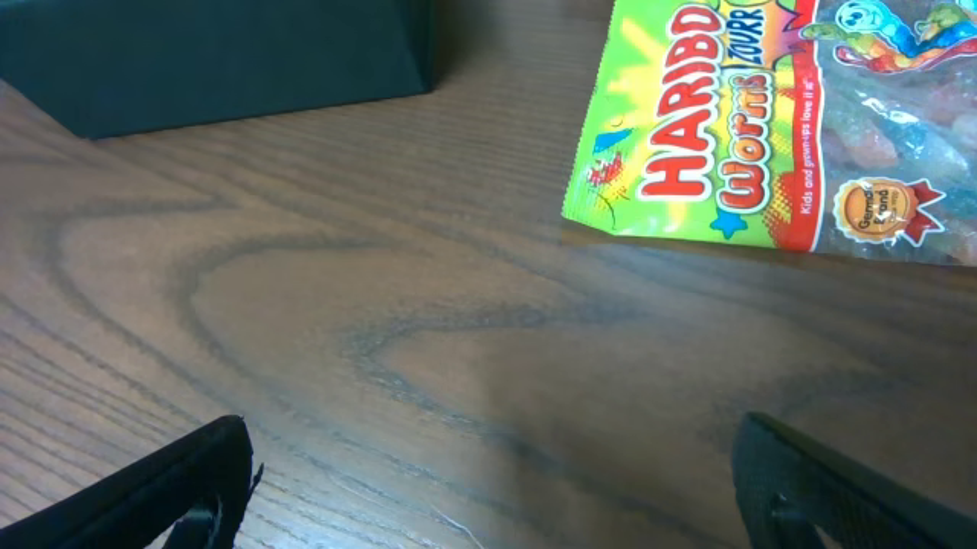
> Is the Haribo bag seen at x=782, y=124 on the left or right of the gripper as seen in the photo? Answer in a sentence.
Relative to my fingers, the Haribo bag seen at x=782, y=124 is on my right.
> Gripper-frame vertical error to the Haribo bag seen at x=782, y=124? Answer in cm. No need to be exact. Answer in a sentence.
The gripper's vertical error to the Haribo bag seen at x=782, y=124, expressed in its own frame, is 4 cm up.
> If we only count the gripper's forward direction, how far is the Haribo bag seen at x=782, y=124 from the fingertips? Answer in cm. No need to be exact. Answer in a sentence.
Along the gripper's pointing direction, the Haribo bag seen at x=782, y=124 lies ahead of the fingertips by 12 cm.
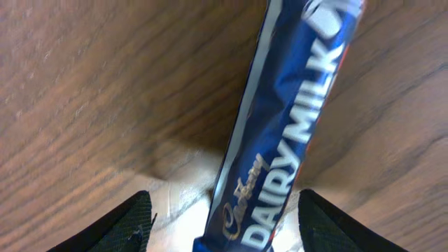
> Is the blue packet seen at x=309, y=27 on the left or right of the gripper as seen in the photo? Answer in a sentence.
Relative to my fingers, the blue packet seen at x=309, y=27 is on my right.
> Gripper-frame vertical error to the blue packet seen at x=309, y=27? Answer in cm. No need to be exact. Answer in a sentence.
The gripper's vertical error to the blue packet seen at x=309, y=27, expressed in its own frame, is 7 cm up.
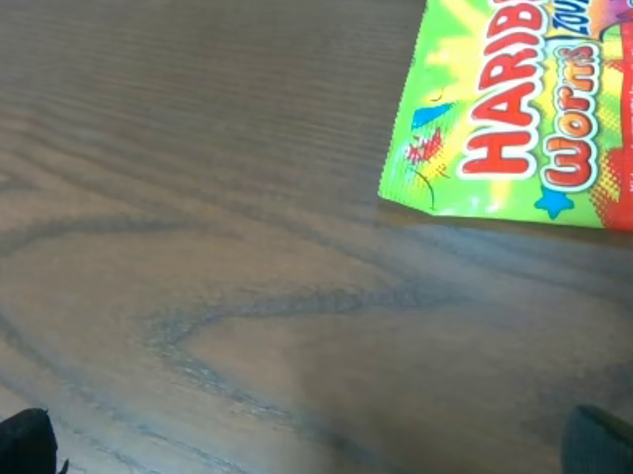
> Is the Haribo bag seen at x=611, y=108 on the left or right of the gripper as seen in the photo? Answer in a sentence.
Relative to my fingers, the Haribo bag seen at x=611, y=108 is on my right.
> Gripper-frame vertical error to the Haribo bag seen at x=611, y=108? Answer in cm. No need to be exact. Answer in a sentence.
The gripper's vertical error to the Haribo bag seen at x=611, y=108, expressed in its own frame, is 4 cm up.
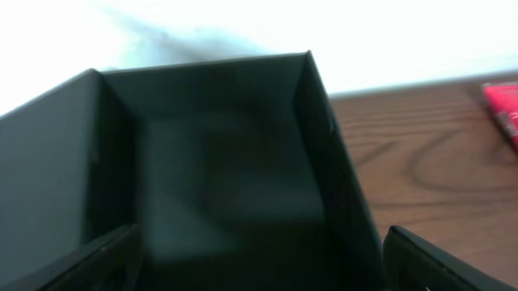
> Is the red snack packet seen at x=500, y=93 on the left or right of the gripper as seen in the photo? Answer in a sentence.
Relative to my fingers, the red snack packet seen at x=500, y=93 is on my right.
